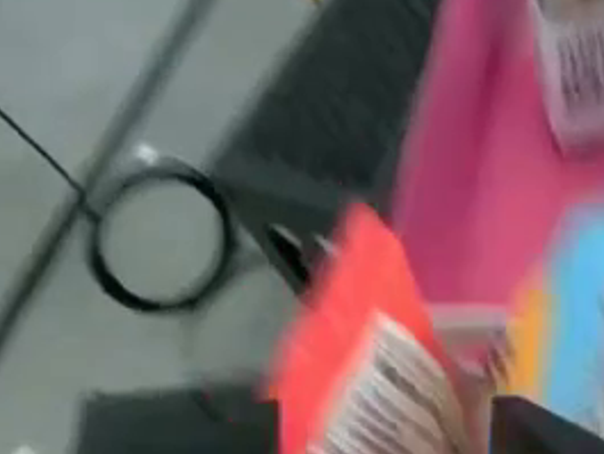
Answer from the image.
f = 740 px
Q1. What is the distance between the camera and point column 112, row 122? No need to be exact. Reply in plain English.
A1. The camera is 1.8 metres from point column 112, row 122.

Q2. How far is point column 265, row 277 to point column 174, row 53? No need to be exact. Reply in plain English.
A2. Around 0.7 metres, point to point.

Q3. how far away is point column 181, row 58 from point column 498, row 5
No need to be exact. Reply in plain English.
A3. Roughly 1.6 metres in a straight line.

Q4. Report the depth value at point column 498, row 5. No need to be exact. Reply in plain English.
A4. The camera is 0.3 metres from point column 498, row 5.

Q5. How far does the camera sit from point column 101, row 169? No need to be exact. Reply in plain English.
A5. 1.7 metres or so.

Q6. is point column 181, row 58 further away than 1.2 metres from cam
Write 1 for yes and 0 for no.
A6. 1

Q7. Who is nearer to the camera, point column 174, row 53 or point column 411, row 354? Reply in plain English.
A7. Point column 411, row 354 sits closer.

